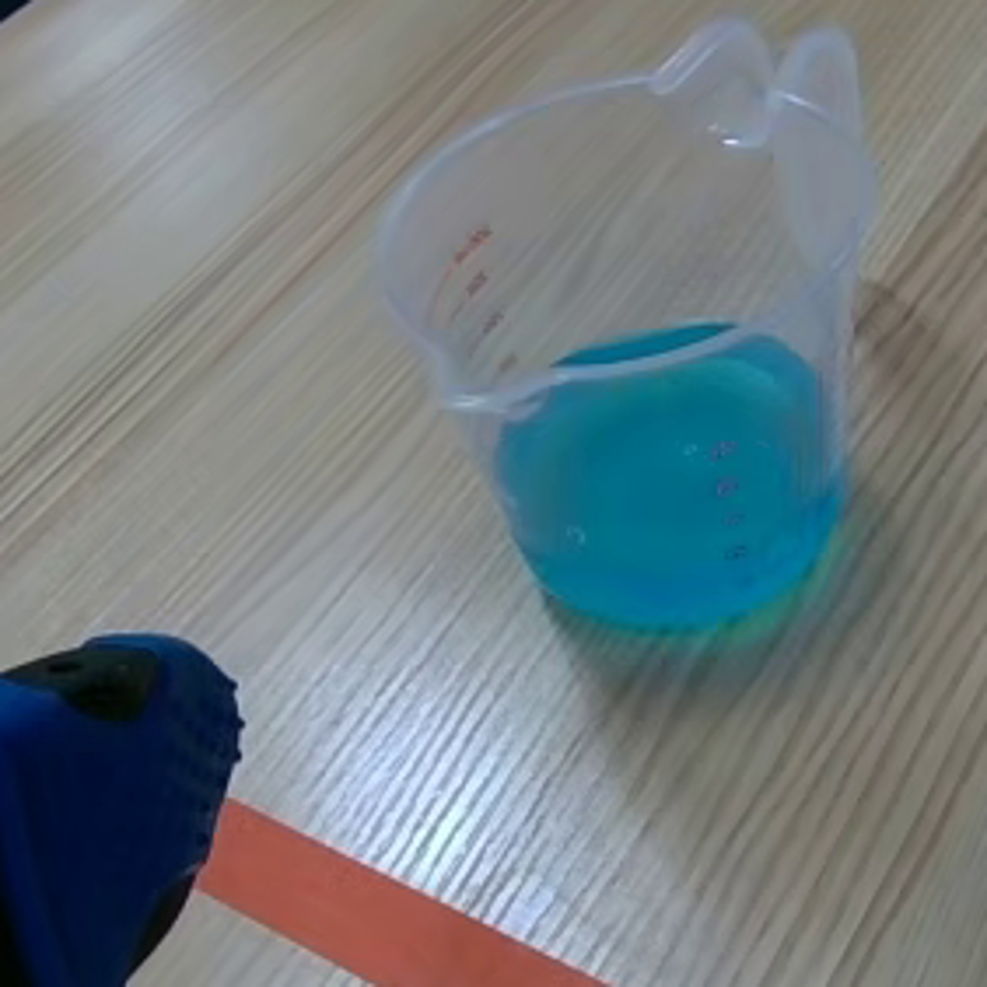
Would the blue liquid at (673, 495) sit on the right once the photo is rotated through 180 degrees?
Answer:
no
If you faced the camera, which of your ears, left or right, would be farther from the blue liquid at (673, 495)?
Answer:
right
